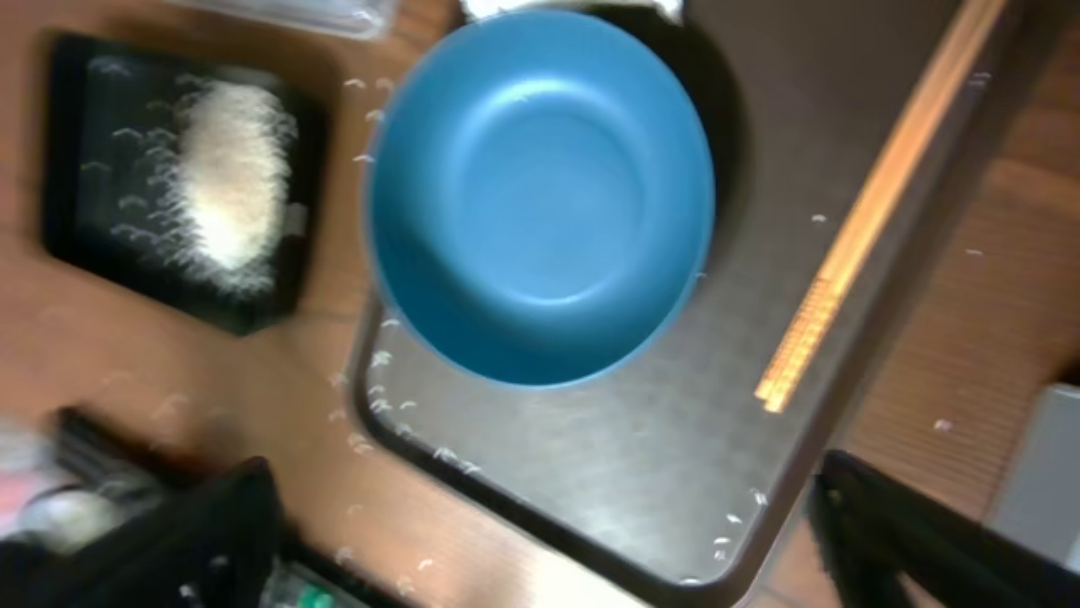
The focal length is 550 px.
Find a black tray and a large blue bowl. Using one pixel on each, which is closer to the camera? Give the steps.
Black tray: pixel (113, 86), depth ≈ 45.5 cm
Large blue bowl: pixel (542, 200), depth ≈ 33.3 cm
Comparison: 33.3 < 45.5
Closer to the camera: large blue bowl
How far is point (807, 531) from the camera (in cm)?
30.3
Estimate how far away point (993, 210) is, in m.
0.263
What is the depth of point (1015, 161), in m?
0.258
